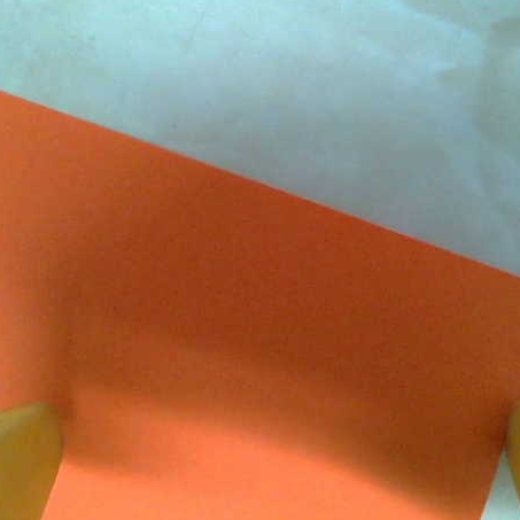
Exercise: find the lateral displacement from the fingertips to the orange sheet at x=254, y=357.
Left 0.006 m
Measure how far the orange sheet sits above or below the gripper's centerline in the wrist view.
Up 0.011 m
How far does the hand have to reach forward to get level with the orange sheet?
0.008 m
